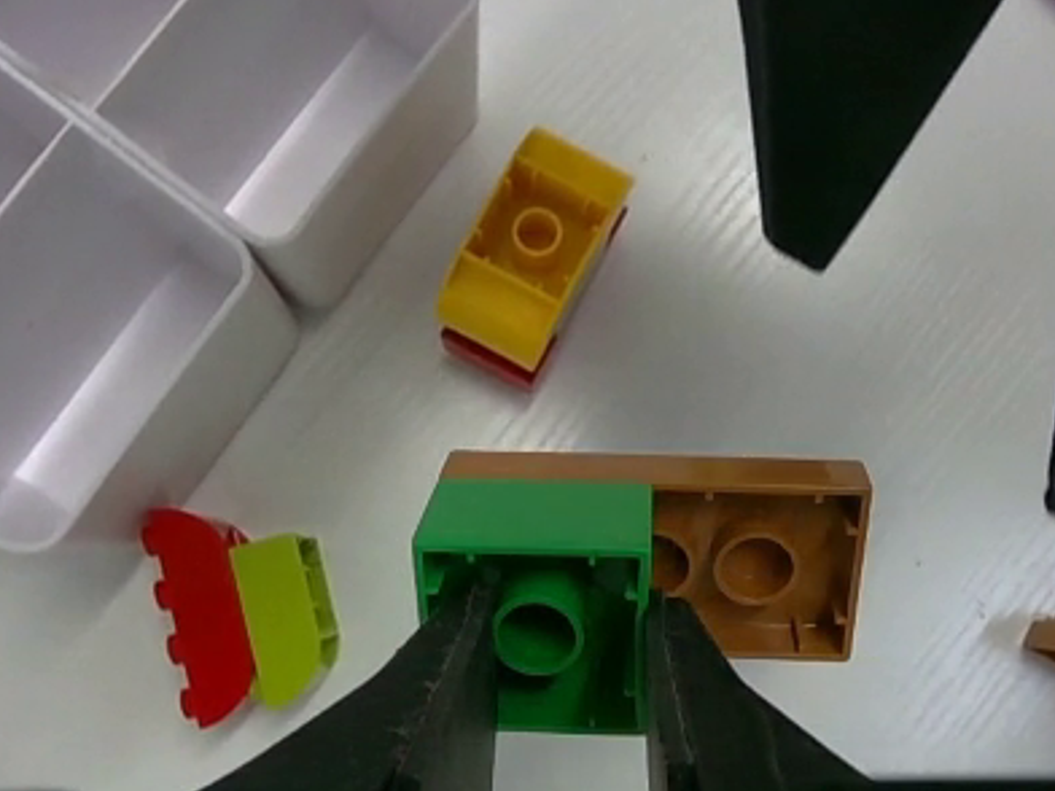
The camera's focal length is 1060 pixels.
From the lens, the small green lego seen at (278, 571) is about 298 mm away.
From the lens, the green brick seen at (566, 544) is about 137 mm away.
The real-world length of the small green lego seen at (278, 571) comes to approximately 45 mm.
